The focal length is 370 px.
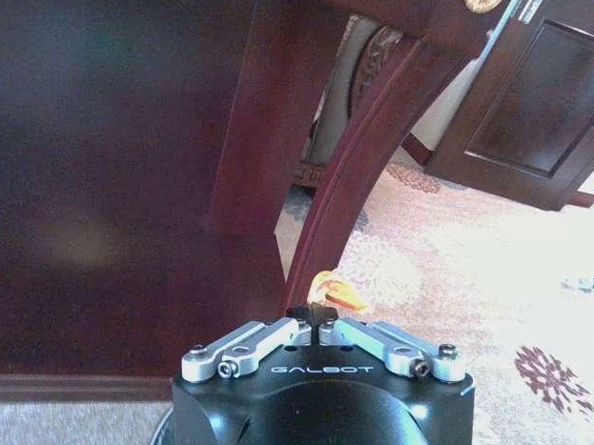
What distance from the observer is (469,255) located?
142.7 centimetres

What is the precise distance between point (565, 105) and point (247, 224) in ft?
5.713

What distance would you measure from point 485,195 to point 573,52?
0.733m

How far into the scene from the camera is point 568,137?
189.7 centimetres

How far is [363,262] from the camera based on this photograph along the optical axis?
1188 mm

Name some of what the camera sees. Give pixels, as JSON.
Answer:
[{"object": "orange scrap", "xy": [337, 292]}]

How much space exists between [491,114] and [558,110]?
0.316m

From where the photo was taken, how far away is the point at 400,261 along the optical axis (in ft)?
4.110

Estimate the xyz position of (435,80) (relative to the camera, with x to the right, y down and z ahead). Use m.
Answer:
(0.146, -0.151, 0.397)

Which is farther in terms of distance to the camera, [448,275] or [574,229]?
[574,229]

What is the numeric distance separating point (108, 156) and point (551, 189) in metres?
2.232

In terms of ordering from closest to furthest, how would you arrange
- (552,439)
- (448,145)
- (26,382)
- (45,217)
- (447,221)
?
(26,382) → (45,217) → (552,439) → (447,221) → (448,145)

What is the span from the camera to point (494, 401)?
0.891 m

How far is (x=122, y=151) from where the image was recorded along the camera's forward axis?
27.84 inches

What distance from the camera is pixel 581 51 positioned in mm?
1664

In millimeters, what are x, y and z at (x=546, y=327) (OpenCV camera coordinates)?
(812, 342, 1210)

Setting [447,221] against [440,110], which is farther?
[440,110]

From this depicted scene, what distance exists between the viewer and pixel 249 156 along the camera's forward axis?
2.765ft
